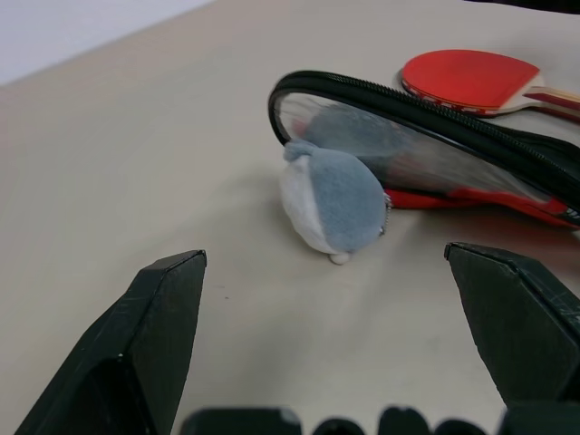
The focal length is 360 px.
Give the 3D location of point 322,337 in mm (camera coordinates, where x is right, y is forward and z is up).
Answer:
(18, 205, -67)

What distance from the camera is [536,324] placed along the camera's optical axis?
0.221 feet

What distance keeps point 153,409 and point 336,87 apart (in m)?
0.162

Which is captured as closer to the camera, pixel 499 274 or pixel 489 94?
pixel 499 274

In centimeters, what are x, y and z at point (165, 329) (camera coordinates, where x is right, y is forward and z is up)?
(-2.5, 7.3, -2.2)

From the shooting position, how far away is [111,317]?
0.213ft

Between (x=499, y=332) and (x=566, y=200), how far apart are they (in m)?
0.124

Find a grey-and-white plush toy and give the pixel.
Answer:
(331, 201)

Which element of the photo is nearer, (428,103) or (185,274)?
(185,274)

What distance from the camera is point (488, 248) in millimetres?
88

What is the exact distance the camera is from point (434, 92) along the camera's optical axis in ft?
1.265

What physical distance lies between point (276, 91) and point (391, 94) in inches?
2.81

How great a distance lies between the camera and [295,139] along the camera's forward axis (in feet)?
0.766

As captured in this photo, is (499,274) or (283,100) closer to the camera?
(499,274)

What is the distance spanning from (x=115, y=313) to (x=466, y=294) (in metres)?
0.085

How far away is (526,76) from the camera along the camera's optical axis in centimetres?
39.9

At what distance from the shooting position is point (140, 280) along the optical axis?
75mm

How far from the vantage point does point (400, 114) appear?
17.3 cm
